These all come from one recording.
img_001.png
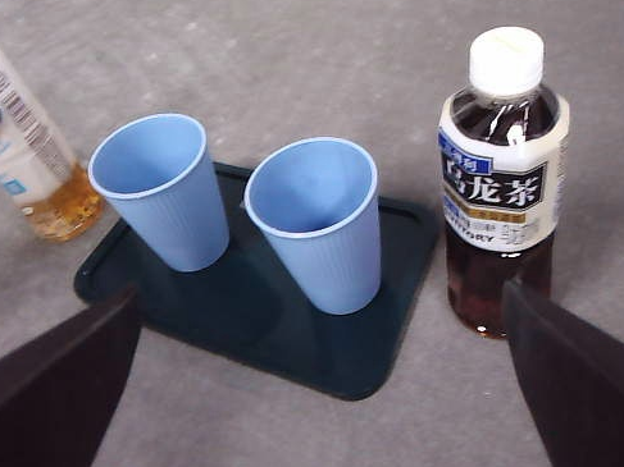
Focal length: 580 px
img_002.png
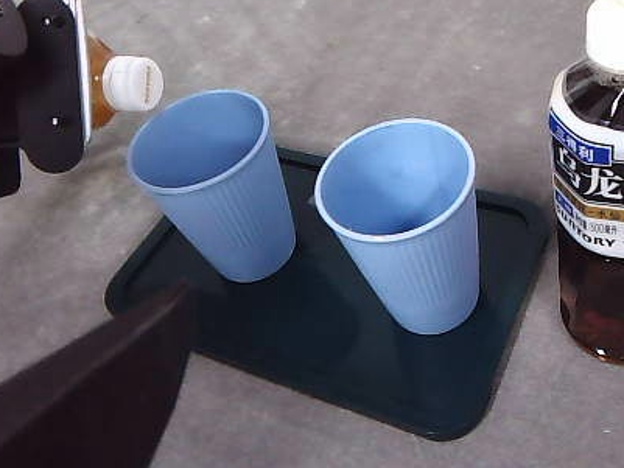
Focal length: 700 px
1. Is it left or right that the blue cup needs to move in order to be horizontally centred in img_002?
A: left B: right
B
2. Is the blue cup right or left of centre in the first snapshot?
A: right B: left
B
